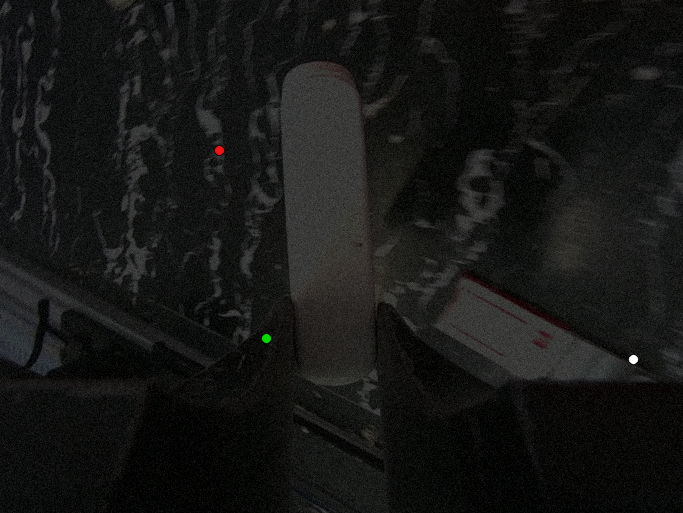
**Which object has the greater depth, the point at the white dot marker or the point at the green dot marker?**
the point at the white dot marker

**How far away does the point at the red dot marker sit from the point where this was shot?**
335 mm

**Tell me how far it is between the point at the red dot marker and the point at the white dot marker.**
319 mm

